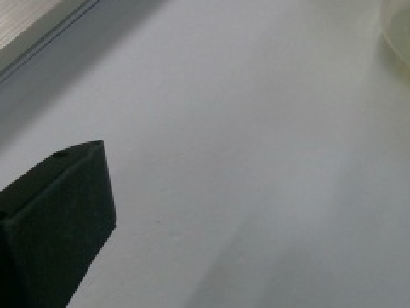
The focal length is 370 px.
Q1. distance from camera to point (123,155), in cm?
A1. Approximately 17.9 cm.

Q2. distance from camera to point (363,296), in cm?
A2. Approximately 12.1 cm.

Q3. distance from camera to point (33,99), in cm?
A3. Approximately 21.3 cm.

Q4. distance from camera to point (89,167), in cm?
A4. Approximately 9.4 cm.

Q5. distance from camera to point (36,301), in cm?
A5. Approximately 7.4 cm.

